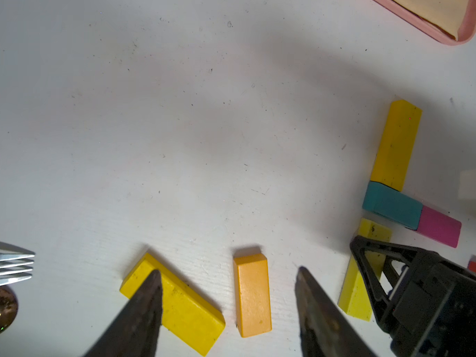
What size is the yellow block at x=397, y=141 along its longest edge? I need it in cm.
~8.9 centimeters
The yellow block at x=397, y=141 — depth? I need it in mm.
~248 millimeters
